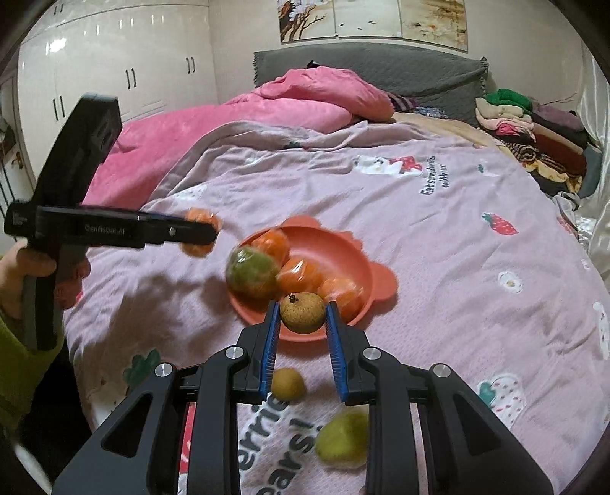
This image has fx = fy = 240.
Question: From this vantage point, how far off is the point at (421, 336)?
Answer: 6.5 in

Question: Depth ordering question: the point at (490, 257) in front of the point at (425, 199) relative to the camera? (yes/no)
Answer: yes

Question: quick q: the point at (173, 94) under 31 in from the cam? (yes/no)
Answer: no

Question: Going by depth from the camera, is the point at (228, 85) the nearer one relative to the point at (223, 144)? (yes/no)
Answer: no

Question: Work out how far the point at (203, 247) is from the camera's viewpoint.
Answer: 7.1 in

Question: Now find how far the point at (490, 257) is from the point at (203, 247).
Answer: 12.3 in

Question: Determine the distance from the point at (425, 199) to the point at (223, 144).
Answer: 15.8 in

